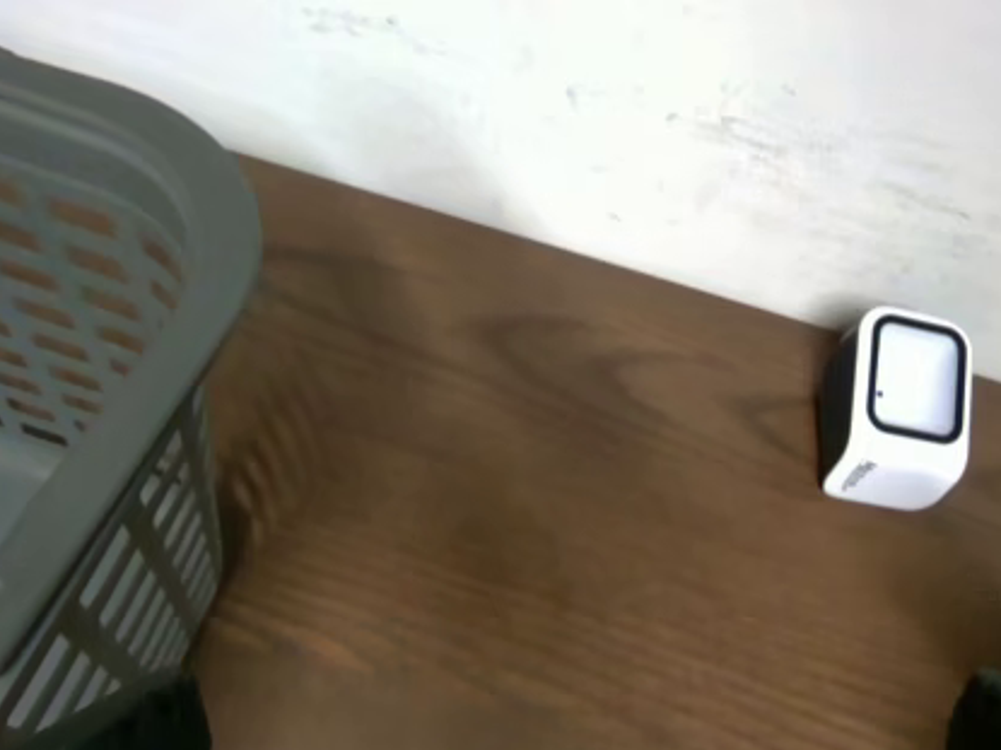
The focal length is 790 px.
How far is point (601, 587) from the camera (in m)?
0.500
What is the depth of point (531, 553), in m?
0.501
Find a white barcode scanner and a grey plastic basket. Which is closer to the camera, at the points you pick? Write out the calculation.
White barcode scanner: at (896, 389), depth ≈ 53.4 cm
Grey plastic basket: at (27, 232), depth ≈ 32.5 cm
Depths: 32.5 < 53.4
Closer to the camera: grey plastic basket
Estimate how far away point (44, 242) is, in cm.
31.7
